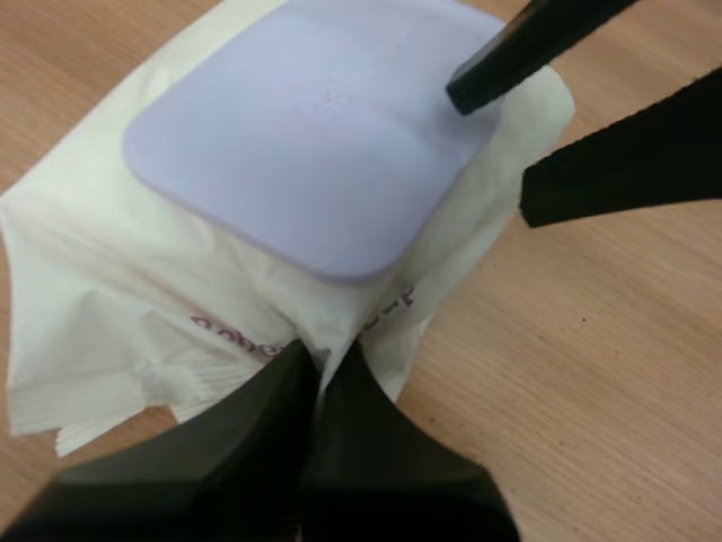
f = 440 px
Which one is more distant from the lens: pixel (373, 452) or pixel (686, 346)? pixel (686, 346)
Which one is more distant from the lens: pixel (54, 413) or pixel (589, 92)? pixel (589, 92)
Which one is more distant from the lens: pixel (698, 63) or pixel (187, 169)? pixel (698, 63)
